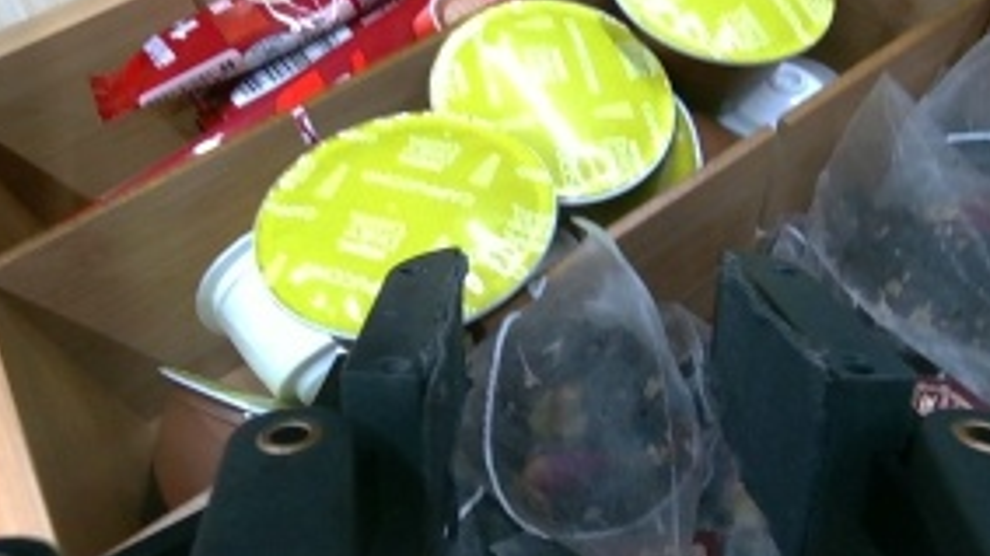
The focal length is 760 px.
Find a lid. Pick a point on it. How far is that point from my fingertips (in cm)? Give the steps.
Where the fingertips would meet: at (583, 302), depth ≈ 11.2 cm
Lid: at (418, 183), depth ≈ 13.5 cm
Forward = object depth − fingertip depth = 13.5 − 11.2 = 2.3 cm
Right of the fingertips ≈ -2.8 cm
Down from the fingertips ≈ -2.0 cm
Straight-line distance = √(forward² + right² + down²) = √(2.3² + (-2.8)² + (-2.0)²) = 4.1 cm
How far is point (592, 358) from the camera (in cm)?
11.8
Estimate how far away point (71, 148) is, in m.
0.206
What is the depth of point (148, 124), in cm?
21.2
